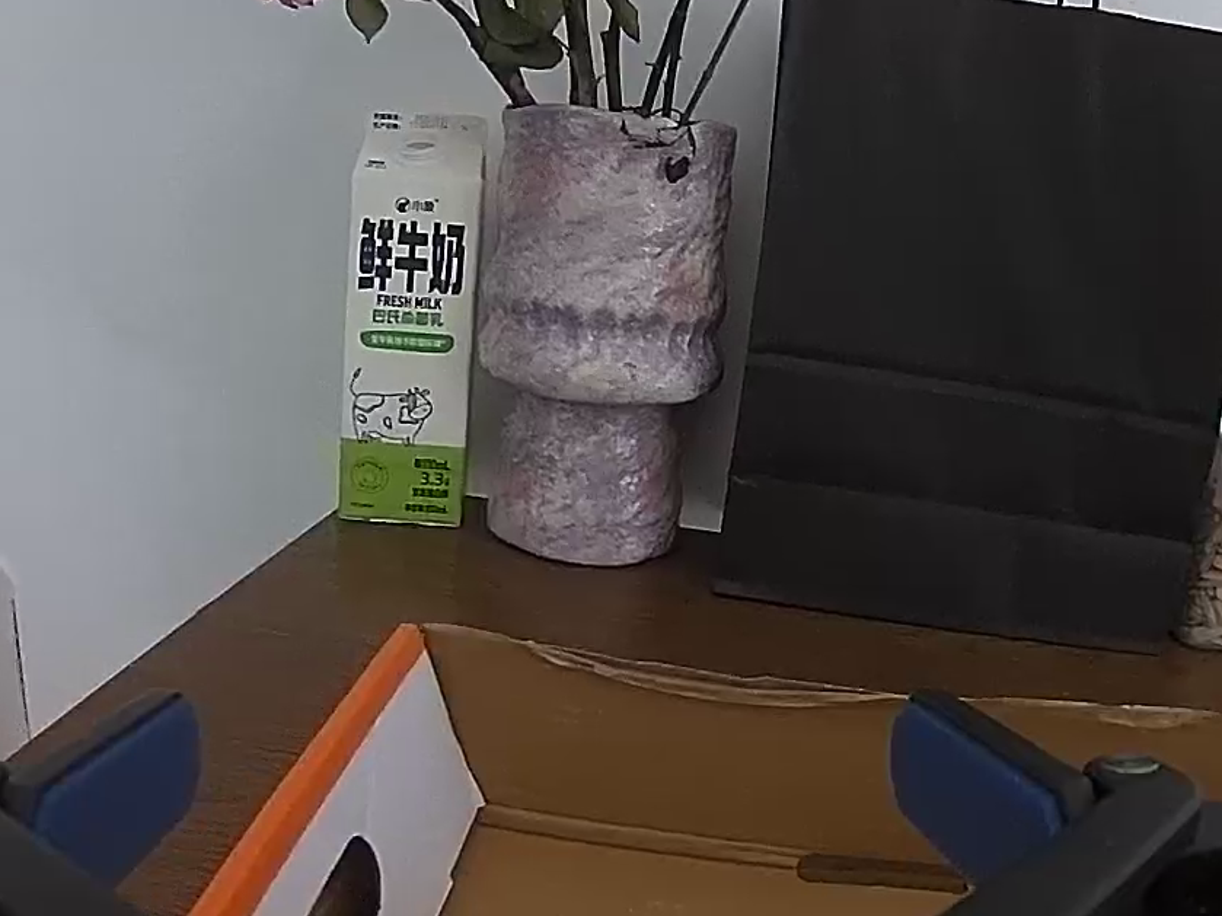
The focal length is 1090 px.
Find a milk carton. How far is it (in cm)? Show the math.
Position in the image: (414, 242)
Edges: (397, 521), (422, 115)
Span in the image = sqrt((422 - 397)**2 + (521 - 115)**2) = 407 px
Actual span ~ 23.8 cm
Distance = focal length * actual span / span in the image = 1090 * 23.8 / 407 = 63.7 cm
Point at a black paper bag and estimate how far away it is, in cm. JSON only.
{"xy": [1005, 195], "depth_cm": 51.2}
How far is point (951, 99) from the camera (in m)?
0.512
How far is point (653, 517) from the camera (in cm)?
61.4
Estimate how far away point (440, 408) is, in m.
0.625
